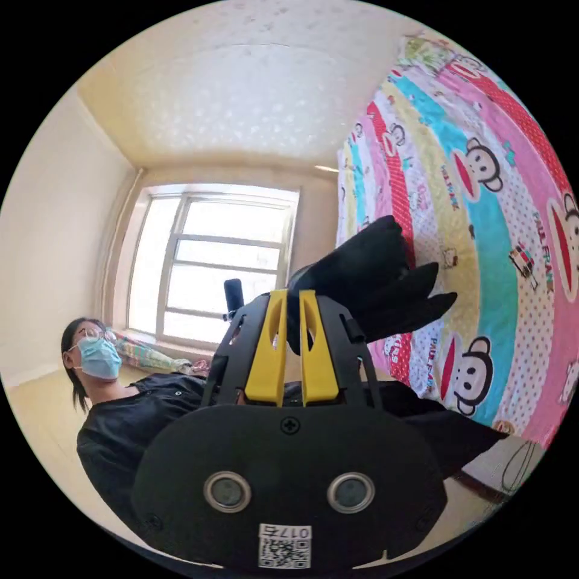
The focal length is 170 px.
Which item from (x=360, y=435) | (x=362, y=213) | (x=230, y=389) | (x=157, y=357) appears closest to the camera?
(x=360, y=435)

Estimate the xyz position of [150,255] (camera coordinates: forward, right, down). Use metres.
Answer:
(1.364, -1.388, -0.412)

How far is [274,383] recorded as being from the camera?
64 millimetres

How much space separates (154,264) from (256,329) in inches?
72.80

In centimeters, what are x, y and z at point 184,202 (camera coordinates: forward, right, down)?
(137.2, -102.9, -94.2)

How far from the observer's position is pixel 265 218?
57.22 inches

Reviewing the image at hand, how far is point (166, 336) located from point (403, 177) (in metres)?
1.858

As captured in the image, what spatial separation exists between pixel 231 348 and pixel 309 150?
1.505m

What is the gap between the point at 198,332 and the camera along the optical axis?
133.8 cm

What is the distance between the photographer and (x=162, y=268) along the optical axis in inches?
50.86

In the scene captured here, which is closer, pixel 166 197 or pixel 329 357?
pixel 329 357

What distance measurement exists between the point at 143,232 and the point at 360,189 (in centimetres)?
205.1

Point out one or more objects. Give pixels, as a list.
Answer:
- pants (368,277)
- bed (482,199)
- person (120,416)

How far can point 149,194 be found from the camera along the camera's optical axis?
1354 mm

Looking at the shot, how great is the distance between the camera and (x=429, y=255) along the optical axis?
0.316 meters

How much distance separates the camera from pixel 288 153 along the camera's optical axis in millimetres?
1085

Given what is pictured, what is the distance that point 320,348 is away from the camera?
7.7cm

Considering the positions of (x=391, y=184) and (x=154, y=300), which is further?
(x=154, y=300)
